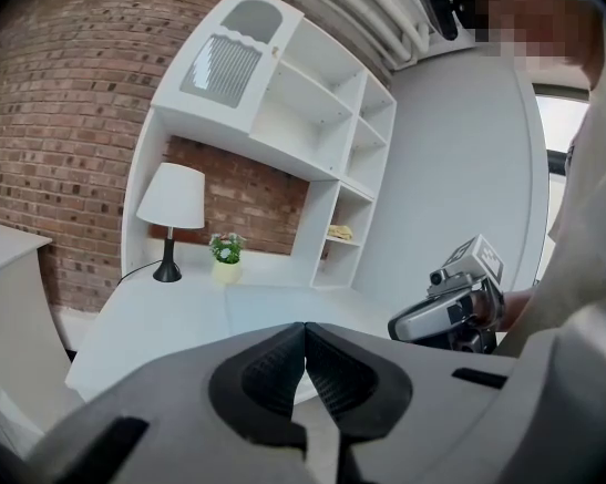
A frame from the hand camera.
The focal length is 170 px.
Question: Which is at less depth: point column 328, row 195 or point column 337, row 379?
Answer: point column 337, row 379

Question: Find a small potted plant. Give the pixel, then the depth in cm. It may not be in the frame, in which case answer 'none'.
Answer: column 225, row 255, 53.5 cm

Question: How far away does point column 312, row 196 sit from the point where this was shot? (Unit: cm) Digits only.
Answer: 82.2

